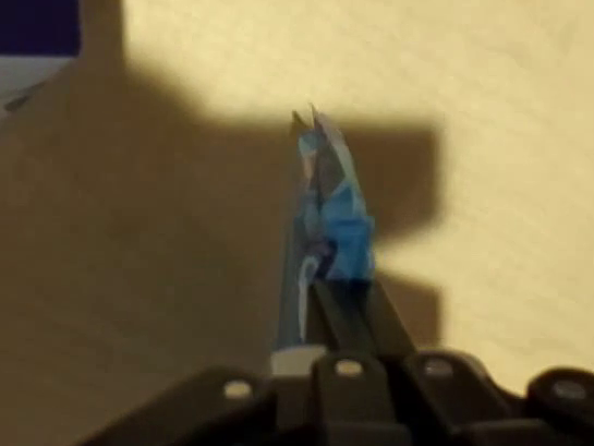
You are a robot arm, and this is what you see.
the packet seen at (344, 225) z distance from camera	164 mm
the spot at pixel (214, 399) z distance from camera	115 mm
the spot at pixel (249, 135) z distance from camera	330 mm
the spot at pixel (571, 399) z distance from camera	123 mm
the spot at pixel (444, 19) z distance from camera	381 mm
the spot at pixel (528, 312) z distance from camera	403 mm
